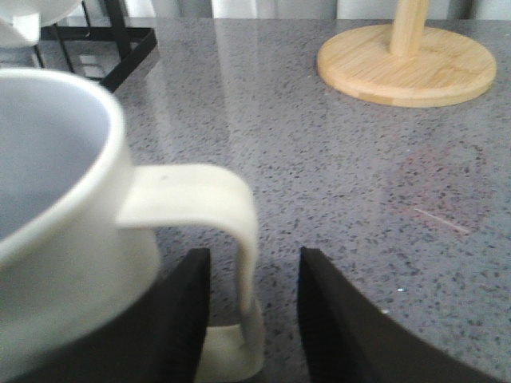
Checking: how far is the white mug at [81, 211] from my camera right now? Answer: 69 mm
how much to move the arm left or right and up or down so it lines up with the white mug at [81, 211] Answer: 33 mm to the left and 42 mm up
